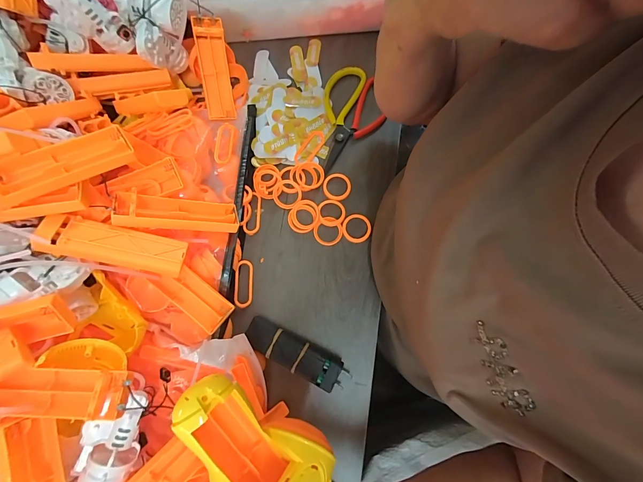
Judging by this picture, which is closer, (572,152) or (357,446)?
(572,152)

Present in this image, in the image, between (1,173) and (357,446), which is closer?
(1,173)

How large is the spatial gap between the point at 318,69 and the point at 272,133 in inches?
4.75

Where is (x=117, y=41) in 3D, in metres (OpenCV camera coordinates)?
(-0.221, -0.216, 0.325)

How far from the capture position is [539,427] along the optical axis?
0.555 feet

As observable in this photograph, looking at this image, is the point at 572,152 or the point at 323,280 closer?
the point at 572,152

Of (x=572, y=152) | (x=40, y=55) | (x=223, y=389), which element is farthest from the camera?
(x=40, y=55)

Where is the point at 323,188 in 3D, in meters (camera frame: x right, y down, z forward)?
(0.003, -0.066, 0.377)

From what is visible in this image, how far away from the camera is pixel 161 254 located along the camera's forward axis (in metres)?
0.270

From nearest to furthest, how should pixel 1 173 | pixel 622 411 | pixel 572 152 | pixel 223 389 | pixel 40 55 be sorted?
pixel 622 411 < pixel 572 152 < pixel 223 389 < pixel 1 173 < pixel 40 55

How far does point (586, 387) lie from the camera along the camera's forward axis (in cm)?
14.2

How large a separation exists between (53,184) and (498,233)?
32.9 cm

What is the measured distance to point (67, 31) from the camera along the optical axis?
1.044ft

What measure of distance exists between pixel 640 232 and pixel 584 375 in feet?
0.233

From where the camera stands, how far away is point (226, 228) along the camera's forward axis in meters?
0.311

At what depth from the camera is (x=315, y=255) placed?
0.361 m

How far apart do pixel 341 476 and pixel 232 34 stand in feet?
1.835

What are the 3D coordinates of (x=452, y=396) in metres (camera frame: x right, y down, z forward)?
(0.094, 0.112, 0.215)

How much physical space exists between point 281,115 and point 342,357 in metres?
0.308

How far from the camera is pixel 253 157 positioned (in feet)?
1.257

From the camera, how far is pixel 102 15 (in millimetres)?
311

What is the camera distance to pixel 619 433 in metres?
0.133

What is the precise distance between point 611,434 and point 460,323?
0.277 ft
